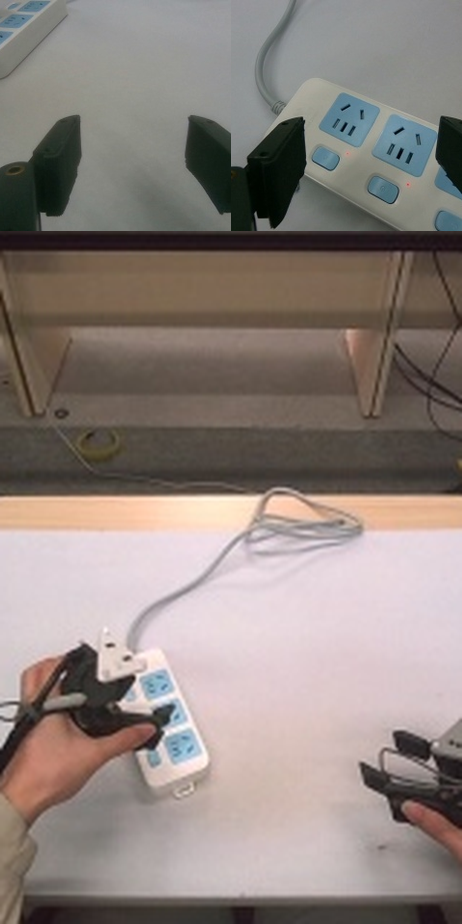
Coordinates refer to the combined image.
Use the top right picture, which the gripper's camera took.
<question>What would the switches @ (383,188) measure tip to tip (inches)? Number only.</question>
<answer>0.7</answer>
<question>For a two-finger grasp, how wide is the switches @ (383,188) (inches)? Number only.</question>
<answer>0.4</answer>
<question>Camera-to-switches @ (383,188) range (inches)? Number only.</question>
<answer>5.0</answer>
